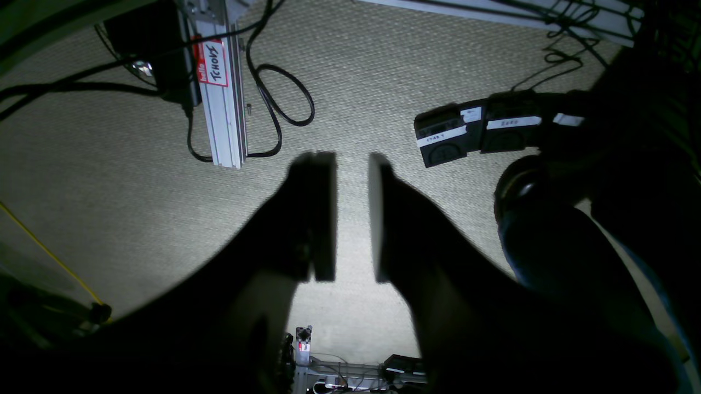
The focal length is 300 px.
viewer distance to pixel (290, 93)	670 mm
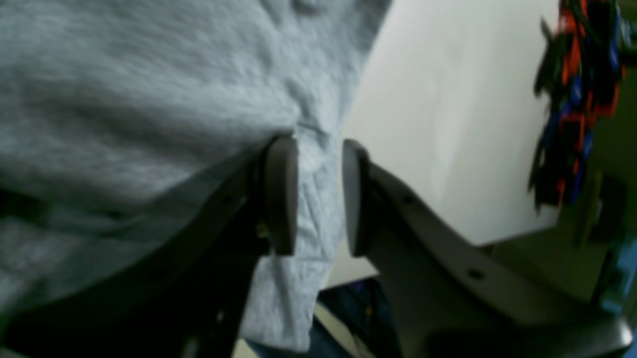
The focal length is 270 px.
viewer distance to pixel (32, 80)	82 mm
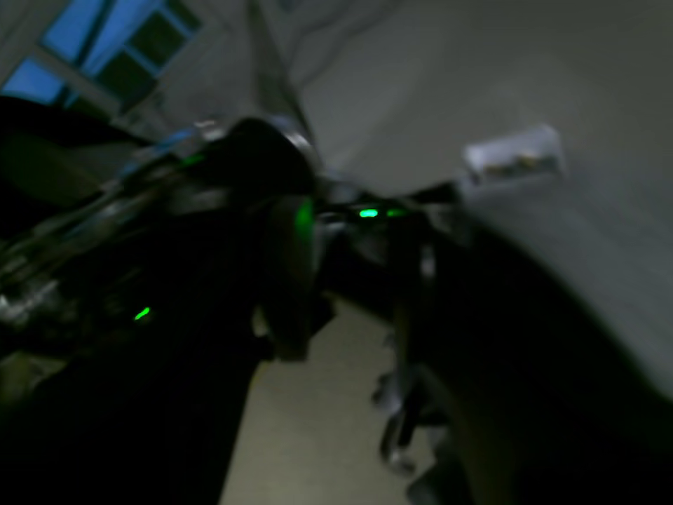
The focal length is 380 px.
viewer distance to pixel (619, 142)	230 mm
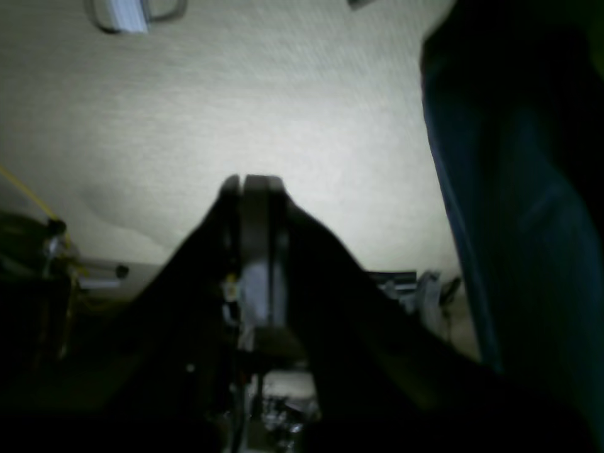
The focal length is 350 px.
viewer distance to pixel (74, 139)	1029 mm
